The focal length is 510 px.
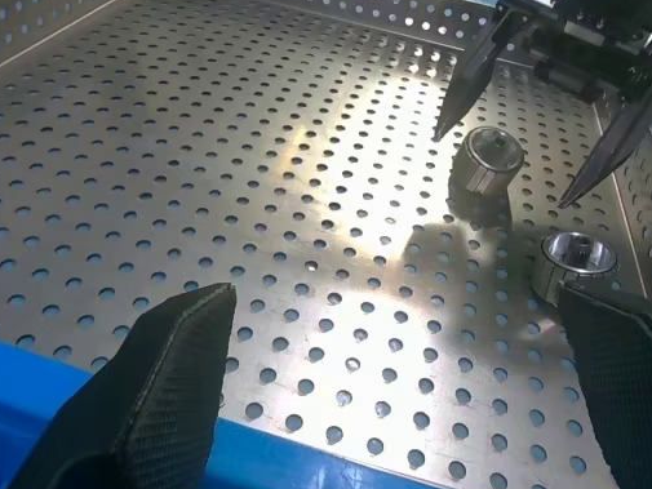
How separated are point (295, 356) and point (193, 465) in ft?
0.413

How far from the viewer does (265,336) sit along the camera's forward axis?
208mm

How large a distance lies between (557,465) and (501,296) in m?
0.084

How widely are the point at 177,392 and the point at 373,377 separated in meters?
0.136

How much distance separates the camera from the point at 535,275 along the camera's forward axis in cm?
24.6

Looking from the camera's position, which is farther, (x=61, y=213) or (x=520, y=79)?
(x=520, y=79)

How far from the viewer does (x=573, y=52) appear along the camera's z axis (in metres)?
0.252

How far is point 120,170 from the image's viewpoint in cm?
27.1

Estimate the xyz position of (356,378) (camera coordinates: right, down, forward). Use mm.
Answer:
(12, 53, 199)

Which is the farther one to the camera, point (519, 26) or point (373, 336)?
point (519, 26)

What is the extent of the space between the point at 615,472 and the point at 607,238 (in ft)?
0.790

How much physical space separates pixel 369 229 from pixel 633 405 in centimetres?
19.5

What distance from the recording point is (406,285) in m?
0.239

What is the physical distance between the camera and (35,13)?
0.350 meters

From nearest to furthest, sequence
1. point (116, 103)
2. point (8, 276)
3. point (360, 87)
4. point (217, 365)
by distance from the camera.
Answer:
point (217, 365), point (8, 276), point (116, 103), point (360, 87)

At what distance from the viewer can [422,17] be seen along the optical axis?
45.2cm

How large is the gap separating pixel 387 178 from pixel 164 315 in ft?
0.750

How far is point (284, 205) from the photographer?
268 millimetres

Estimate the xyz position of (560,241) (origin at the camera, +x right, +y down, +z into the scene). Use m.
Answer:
(0.116, -0.001, 0.247)

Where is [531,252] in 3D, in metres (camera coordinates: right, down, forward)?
(0.110, 0.004, 0.268)

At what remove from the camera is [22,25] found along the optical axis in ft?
1.121

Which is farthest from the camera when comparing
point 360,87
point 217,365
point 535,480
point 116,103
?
point 360,87

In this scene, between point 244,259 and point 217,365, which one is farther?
point 244,259
